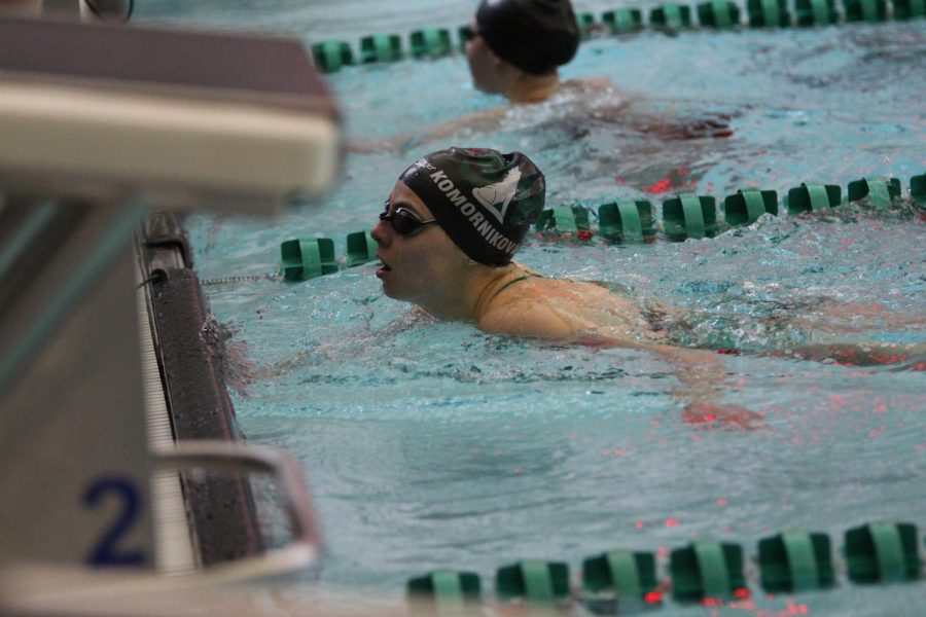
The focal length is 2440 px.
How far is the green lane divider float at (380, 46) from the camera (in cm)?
1291.4
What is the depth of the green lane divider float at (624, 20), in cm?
1310.2
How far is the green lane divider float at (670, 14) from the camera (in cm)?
1312.5
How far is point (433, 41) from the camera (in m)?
12.984
